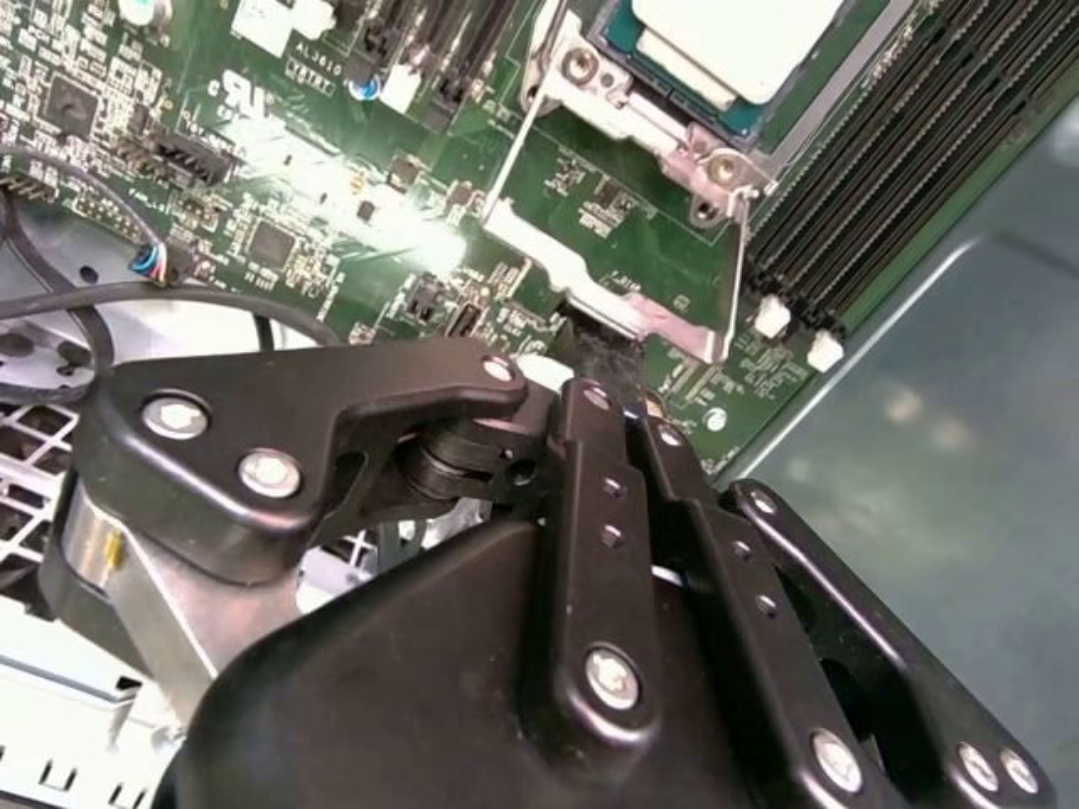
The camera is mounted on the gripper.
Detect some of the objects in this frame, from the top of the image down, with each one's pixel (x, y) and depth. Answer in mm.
1. black RAM slot: [380, 41]; 153 mm
2. black RAM slot: [466, 68]; 166 mm
3. black RAM slot: [980, 93]; 170 mm
4. green motherboard: [243, 137]; 177 mm
5. black RAM slot: [810, 192]; 183 mm
6. black cable: [284, 314]; 193 mm
7. metal CPU socket bracket: [634, 316]; 197 mm
8. black cable: [263, 327]; 210 mm
9. black cable: [100, 342]; 194 mm

